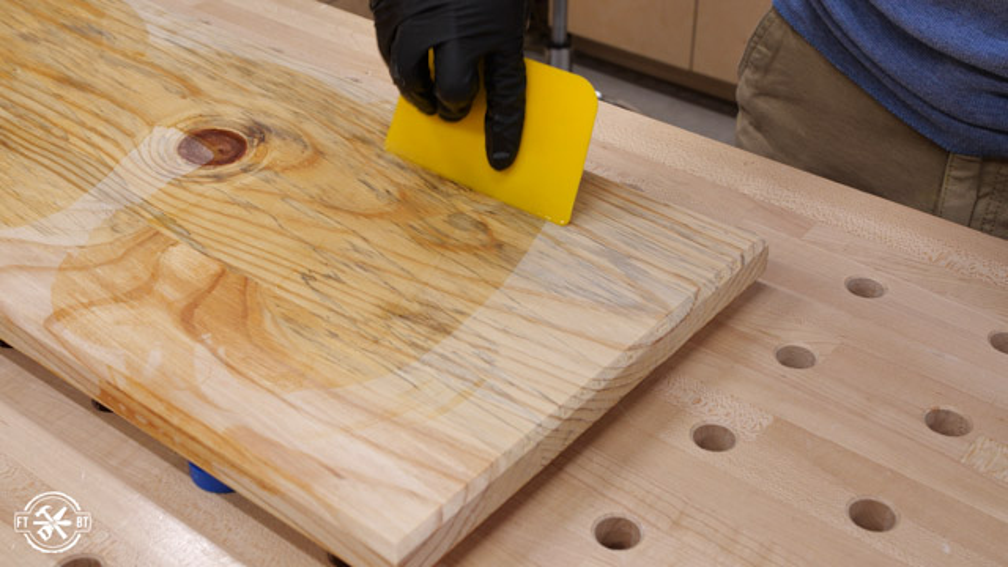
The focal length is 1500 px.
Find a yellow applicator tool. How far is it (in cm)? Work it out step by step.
Pixel: (536, 153)
Opposite edges: (386, 148), (589, 140)
Size in the image = √((589 - 386)² + (148 - 140)²) = 203 px
Physical size ≈ 10.3 cm
Distance from the camera = focal length × physical size / size in the image = 1500 × 10.3 / 203 = 76.1 cm
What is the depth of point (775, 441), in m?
0.686
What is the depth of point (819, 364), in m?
0.725
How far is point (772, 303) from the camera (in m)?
0.767
